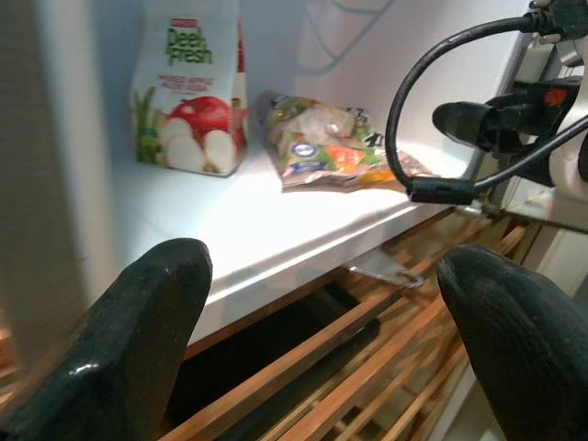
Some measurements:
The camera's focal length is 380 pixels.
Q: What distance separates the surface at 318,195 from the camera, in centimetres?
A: 27.4
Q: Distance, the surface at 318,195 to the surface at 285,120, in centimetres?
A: 8.5
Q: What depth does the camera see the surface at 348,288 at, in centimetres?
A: 25.7
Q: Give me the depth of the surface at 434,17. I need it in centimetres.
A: 35.8
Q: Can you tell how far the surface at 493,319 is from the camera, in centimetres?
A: 7.4
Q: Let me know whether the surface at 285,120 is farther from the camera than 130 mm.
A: yes
